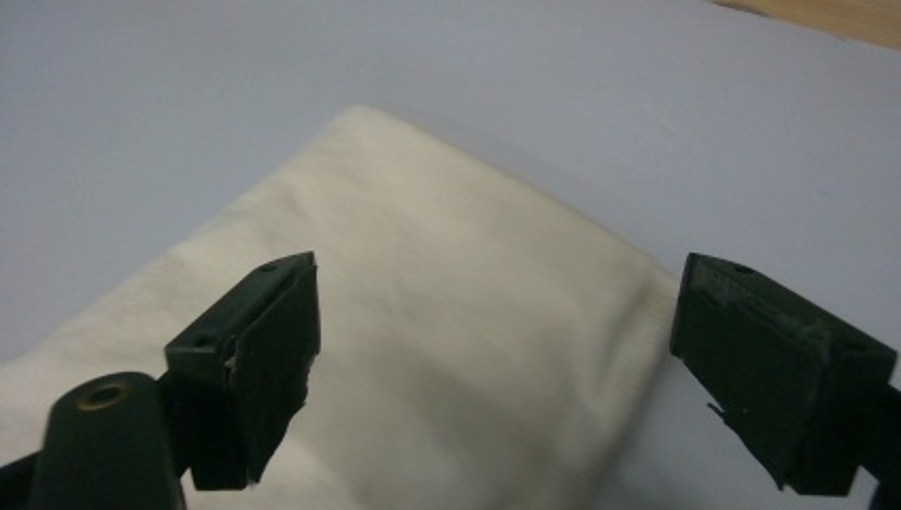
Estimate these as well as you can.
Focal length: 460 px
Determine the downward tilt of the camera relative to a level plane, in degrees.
59 deg
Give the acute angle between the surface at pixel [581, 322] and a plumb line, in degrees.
90 deg
